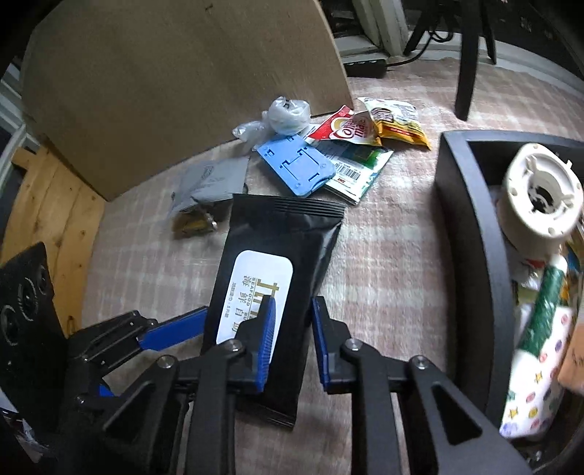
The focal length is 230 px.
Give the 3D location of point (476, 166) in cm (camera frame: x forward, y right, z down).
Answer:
(7.9, 9.3, -3.9)

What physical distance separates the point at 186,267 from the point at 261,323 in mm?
138

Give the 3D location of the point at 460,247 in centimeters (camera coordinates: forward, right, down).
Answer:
(10.0, 9.4, 0.2)

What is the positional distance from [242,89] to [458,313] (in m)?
0.255

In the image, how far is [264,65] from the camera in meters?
0.156

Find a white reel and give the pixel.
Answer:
(540, 194)

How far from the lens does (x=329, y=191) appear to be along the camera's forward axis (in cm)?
16.3

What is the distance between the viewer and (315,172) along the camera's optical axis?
0.157m

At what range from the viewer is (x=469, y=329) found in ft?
0.274

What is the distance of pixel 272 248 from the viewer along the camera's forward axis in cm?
13.4

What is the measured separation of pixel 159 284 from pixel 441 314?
256 mm

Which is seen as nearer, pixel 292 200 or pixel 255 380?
pixel 255 380

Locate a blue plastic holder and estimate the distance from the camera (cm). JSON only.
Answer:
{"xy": [296, 168], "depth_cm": 16.4}

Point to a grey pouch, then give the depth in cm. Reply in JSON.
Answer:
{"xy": [212, 183], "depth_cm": 18.2}

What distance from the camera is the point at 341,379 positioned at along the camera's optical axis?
0.065 m

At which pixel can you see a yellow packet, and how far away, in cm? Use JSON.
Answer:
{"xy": [398, 124], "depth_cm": 13.6}

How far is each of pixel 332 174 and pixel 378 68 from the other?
0.162 m

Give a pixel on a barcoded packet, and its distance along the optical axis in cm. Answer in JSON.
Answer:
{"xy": [350, 172], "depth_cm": 15.3}

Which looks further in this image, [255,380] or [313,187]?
[313,187]

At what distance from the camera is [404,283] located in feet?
0.399

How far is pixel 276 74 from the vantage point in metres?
0.163

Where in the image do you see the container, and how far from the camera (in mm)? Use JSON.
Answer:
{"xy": [471, 234], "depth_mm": 84}

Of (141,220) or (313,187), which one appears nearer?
(313,187)
